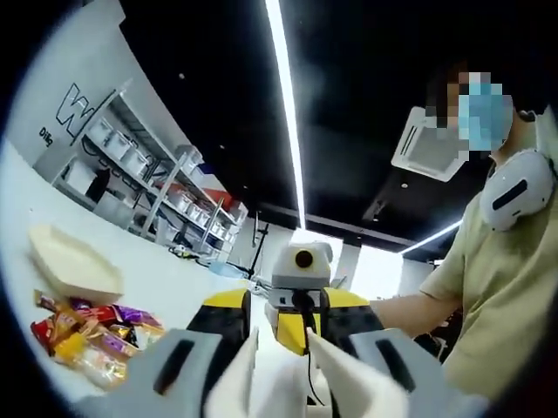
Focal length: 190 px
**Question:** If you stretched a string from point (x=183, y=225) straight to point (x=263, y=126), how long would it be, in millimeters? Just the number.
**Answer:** 2440

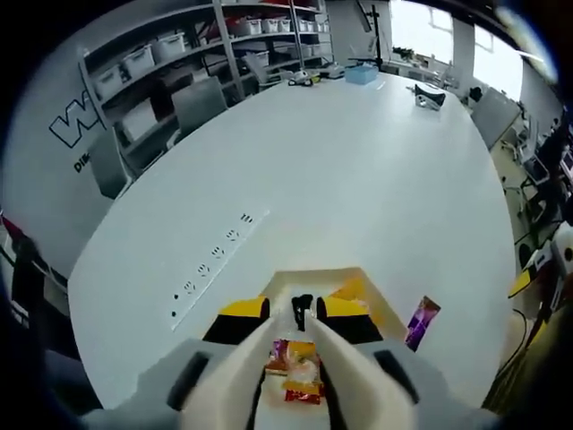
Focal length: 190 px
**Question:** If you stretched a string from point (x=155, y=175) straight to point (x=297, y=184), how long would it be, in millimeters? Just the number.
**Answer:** 529

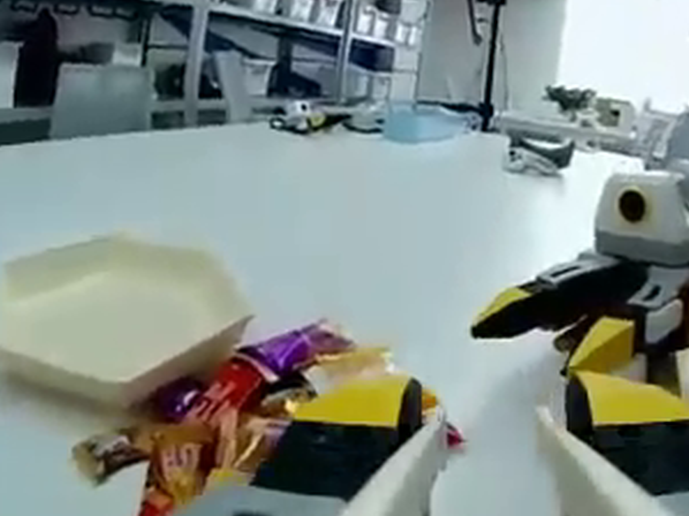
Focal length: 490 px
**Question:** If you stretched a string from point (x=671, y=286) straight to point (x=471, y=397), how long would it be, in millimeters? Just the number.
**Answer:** 145

